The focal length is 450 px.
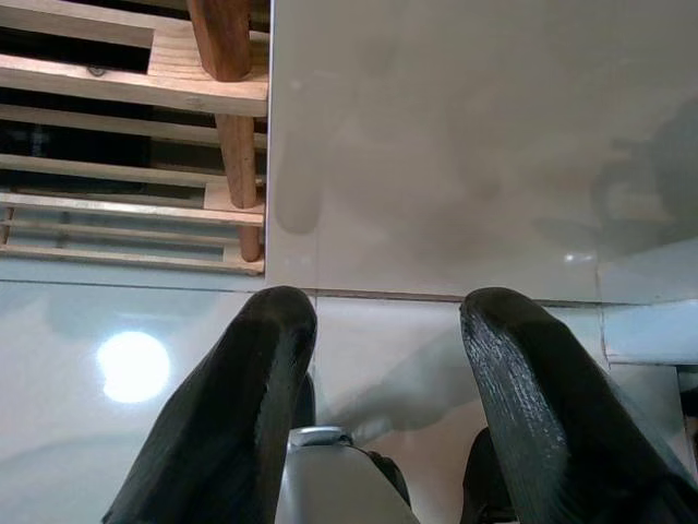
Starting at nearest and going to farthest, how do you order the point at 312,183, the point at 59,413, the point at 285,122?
the point at 285,122 → the point at 312,183 → the point at 59,413

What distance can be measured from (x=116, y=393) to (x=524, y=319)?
0.651 m

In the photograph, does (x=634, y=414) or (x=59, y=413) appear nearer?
(x=634, y=414)

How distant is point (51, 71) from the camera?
228 mm

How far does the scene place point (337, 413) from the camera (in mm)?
642

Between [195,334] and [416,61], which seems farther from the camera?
[195,334]

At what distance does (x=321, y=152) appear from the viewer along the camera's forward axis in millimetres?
237

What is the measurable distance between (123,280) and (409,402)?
0.447 metres

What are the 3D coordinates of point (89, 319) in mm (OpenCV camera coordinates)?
(-361, 79, 609)

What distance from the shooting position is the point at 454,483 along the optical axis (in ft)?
2.145

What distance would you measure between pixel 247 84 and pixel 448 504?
641mm

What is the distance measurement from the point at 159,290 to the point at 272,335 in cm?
61.0

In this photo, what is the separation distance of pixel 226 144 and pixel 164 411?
0.932 feet

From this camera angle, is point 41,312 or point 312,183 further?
point 41,312

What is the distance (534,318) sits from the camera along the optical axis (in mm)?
81

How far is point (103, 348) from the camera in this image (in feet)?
1.990

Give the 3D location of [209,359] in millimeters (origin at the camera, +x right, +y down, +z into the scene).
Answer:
(-23, 16, 71)

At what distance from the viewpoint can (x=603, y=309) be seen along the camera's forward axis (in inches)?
27.69

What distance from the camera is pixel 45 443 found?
0.578 metres

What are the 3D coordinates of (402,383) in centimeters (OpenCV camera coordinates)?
(7.6, 18.2, 66.4)

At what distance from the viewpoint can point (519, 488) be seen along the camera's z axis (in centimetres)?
7.5

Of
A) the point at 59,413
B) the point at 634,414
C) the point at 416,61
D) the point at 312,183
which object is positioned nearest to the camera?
the point at 634,414

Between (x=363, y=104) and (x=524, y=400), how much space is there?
15.3cm
